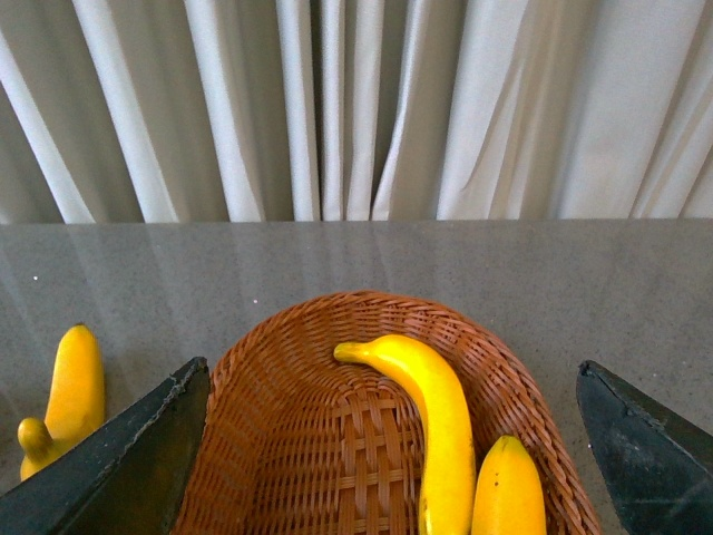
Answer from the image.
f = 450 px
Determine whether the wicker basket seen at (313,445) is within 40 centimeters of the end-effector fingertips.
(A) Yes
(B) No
A
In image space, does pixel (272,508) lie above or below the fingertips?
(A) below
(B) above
A
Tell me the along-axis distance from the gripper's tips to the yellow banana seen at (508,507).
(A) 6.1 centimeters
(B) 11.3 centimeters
A
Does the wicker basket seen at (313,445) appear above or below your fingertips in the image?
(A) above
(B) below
B
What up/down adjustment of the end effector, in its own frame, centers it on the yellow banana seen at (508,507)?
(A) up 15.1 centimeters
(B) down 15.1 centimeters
B
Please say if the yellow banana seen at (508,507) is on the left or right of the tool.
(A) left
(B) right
B
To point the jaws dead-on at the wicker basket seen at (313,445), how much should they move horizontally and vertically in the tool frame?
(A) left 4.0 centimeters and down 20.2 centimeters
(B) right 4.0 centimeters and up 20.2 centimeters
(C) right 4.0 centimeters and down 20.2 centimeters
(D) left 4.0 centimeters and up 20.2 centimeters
A
